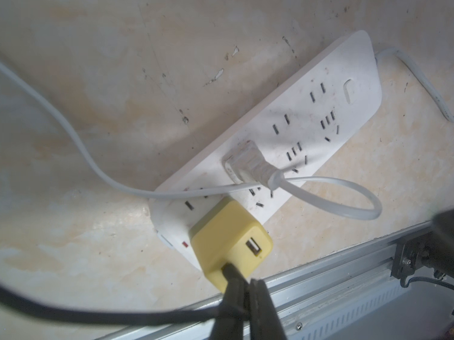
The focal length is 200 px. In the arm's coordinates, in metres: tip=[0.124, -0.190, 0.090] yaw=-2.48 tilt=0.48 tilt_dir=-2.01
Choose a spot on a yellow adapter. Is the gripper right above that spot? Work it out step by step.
Yellow adapter: at (231, 238)
Going straight down, the gripper lands at: (216, 244)
Error right in the picture ≈ 0.008 m
Error up in the picture ≈ 0.004 m
Picture right, in the arm's axes = (cos(yaw), sin(yaw)) = (cos(-2.48), sin(-2.48)) = (-0.789, -0.614)
Picture up, in the arm's axes = (-sin(yaw), cos(yaw)) = (0.614, -0.789)
Move = error right * picture right + error up * picture up = 0.008 * (-0.789, -0.614) + 0.004 * (0.614, -0.789) = (-0.004, -0.008) m
Target = tip + move = (0.124, -0.190) + (-0.004, -0.008) = (0.120, -0.198) m
Distance to move = sqrt((-0.004)^2 + (-0.008)^2) = 0.009 m
Lined up (within 0.02 m)? 0.009 < 0.02, so yes
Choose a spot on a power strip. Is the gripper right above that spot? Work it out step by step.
Power strip: at (334, 103)
Going straight down, the gripper lands at: (216, 244)
Error right in the picture ≈ 0.120 m
Error up in the picture ≈ 0.076 m
Picture right, in the arm's axes = (cos(yaw), sin(yaw)) = (cos(-2.48), sin(-2.48)) = (-0.789, -0.614)
Picture up, in the arm's axes = (-sin(yaw), cos(yaw)) = (0.614, -0.789)
Move = error right * picture right + error up * picture up = 0.120 * (-0.789, -0.614) + 0.076 * (0.614, -0.789) = (-0.048, -0.134) m
Target = tip + move = (0.124, -0.190) + (-0.048, -0.134) = (0.076, -0.324) m
Distance to move = sqrt((-0.048)^2 + (-0.134)^2) = 0.142 m
Lined up (within 0.02 m)? 0.142 >= 0.02, so no
